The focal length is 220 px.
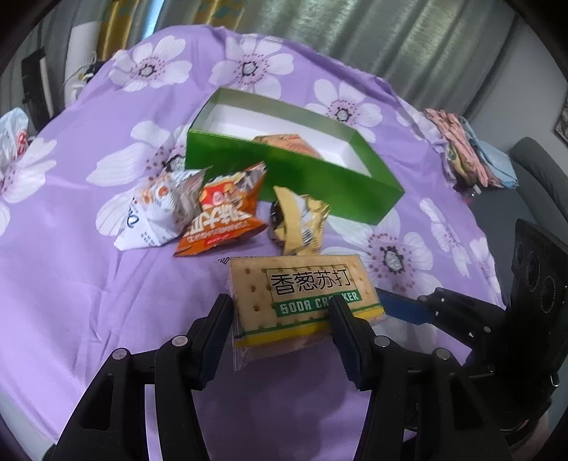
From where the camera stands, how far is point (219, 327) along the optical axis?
0.091 meters

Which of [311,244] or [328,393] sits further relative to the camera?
[311,244]

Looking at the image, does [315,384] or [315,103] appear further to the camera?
[315,103]

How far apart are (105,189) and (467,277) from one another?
642mm

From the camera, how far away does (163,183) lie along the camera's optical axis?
5.42 inches

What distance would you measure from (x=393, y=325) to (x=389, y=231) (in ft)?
0.518

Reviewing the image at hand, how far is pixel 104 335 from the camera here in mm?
99

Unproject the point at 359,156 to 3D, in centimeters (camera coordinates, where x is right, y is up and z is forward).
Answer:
(13.9, 15.4, 35.5)

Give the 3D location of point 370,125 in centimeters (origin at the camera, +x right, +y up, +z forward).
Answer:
(26.6, 35.1, 54.9)

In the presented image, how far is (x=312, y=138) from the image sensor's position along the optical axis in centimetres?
38.0

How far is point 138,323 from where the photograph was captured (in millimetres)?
118

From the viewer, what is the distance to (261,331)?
103 mm

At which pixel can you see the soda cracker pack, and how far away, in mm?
(302, 298), 122 mm

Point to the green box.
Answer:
(320, 177)

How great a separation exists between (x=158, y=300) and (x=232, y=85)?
22.43 inches

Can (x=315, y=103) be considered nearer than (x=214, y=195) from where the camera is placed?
No

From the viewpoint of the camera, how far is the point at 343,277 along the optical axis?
0.470ft

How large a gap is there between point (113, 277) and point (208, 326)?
0.107m

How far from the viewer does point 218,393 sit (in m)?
0.110
